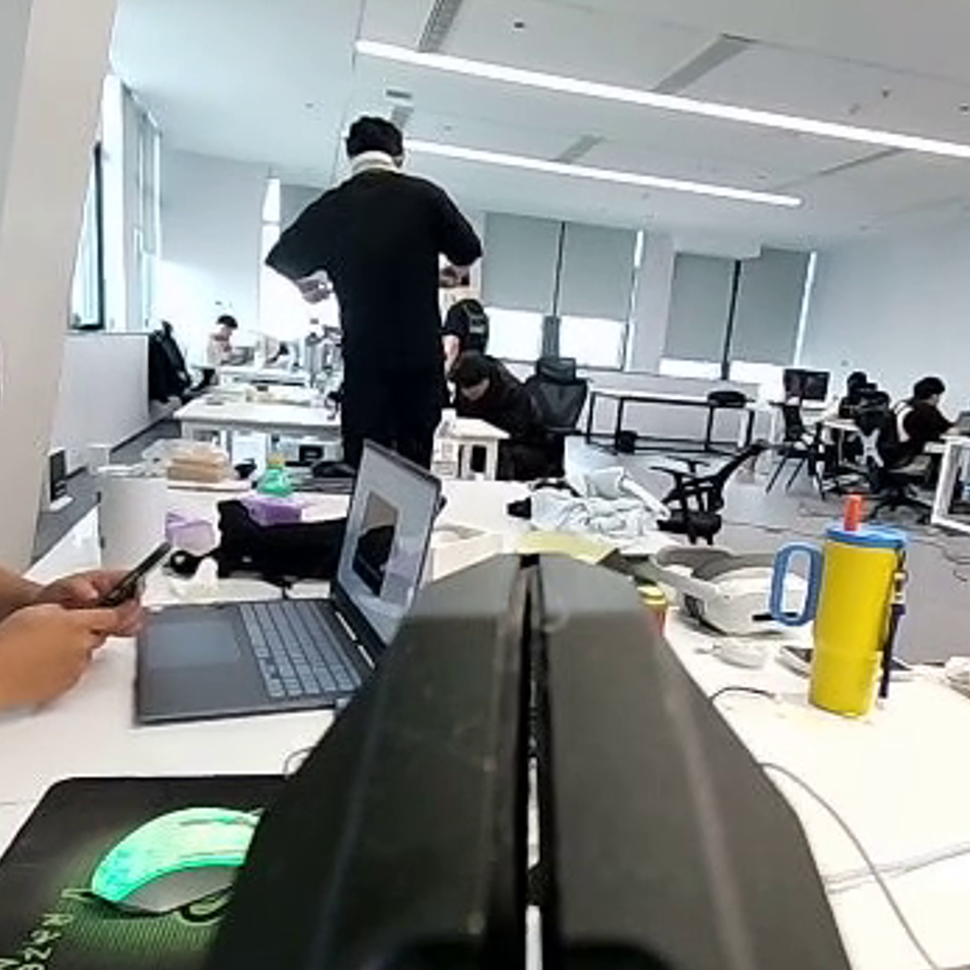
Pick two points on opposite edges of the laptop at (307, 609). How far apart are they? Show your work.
Physical span ≈ 33.3 cm
Opposite edges: (163, 722), (438, 507)
Apparent span = √((438 - 163)² + (722 - 507)²) = 349 px
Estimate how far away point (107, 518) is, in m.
1.13
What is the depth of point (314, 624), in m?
1.05
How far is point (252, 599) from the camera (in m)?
1.15
